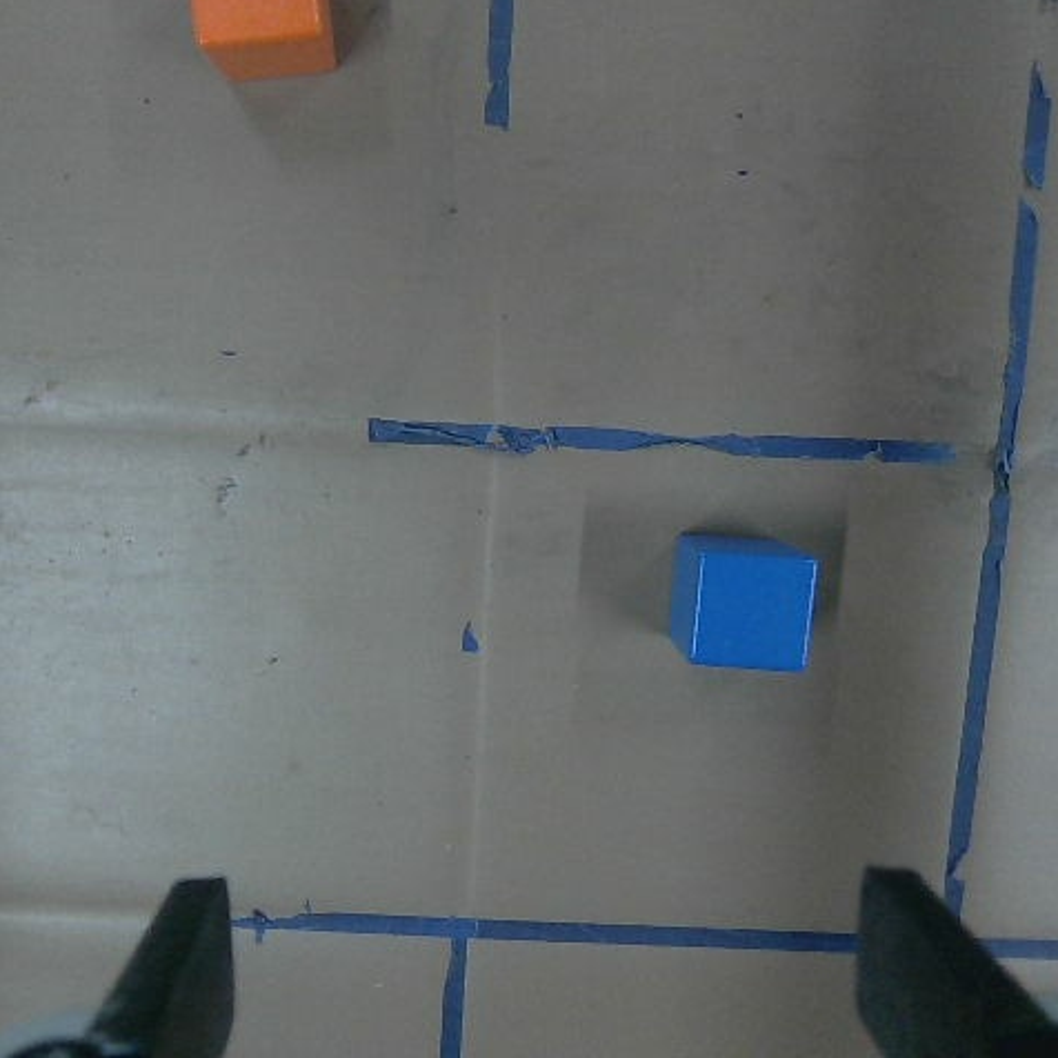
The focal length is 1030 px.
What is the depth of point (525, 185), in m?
0.456
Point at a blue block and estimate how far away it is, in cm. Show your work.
Location: (741, 596)
Edges: (738, 665), (748, 539)
Apparent size = sqrt((748 - 738)^2 + (665 - 539)^2) = 126 px
True size ≈ 5.5 cm
Distance from the camera = focal length * true size / apparent size = 1030 * 5.5 / 126 = 45.0 cm
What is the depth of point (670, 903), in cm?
50.1
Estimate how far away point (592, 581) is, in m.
0.480
